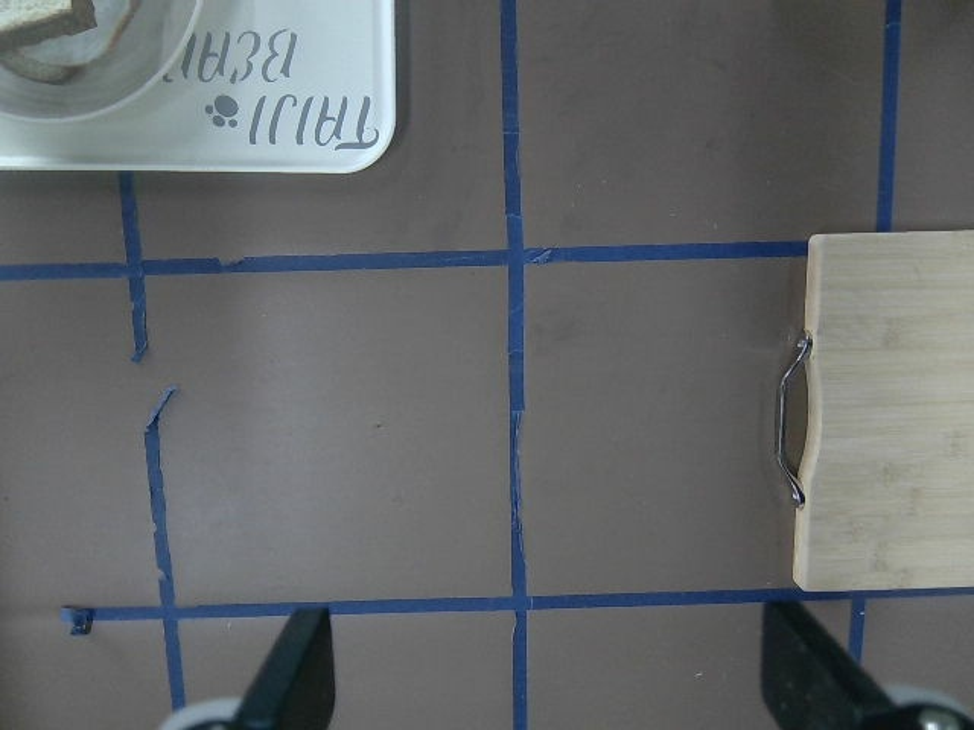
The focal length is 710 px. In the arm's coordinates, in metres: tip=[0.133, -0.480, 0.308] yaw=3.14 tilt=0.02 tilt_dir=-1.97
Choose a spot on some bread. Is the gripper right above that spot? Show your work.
Bread: at (19, 31)
Spot straight below the gripper: (506, 408)
Error right in the image ≈ -0.268 m
Error up in the image ≈ 0.228 m
Image right, in the arm's axes = (cos(yaw), sin(yaw)) = (cos(3.14), sin(3.14)) = (-1.000, 0.002)
Image up, in the arm's axes = (-sin(yaw), cos(yaw)) = (-0.002, -1.000)
Move = error right × image right + error up × image up = -0.268 × (-1.000, 0.002) + 0.228 × (-0.002, -1.000) = (0.268, -0.229) m
New position = tip + move = (0.133, -0.480) + (0.268, -0.229) = (0.401, -0.709) m
Distance to move = √(0.268² + (-0.229)²) = 0.353 m
Lined up (within 0.02 m)? 0.353 ≥ 0.02, so no
